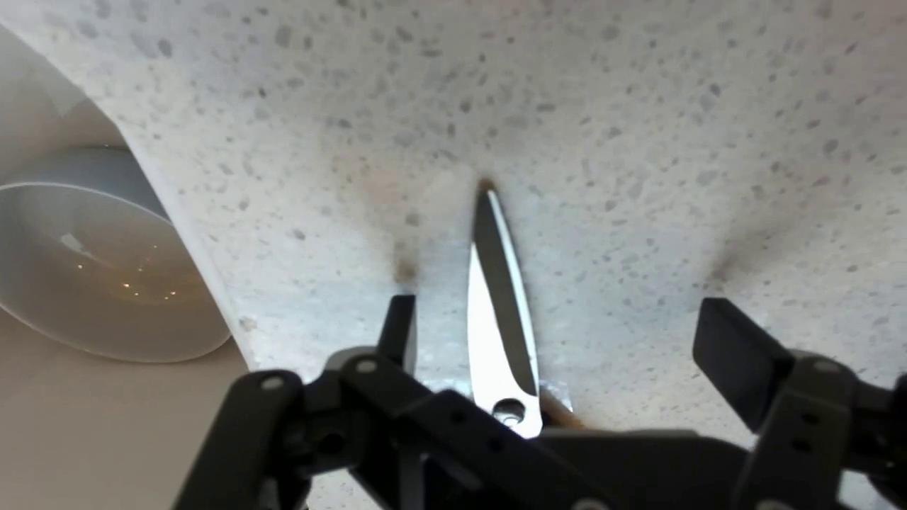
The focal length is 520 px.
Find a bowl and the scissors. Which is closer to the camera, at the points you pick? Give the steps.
Bowl: at (106, 262), depth ~ 42.1 cm
Scissors: at (499, 312), depth ~ 16.1 cm
Comparison: 16.1 < 42.1
Closer: scissors
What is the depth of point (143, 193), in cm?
32.0
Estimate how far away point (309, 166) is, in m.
0.127
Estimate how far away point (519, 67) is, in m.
0.111
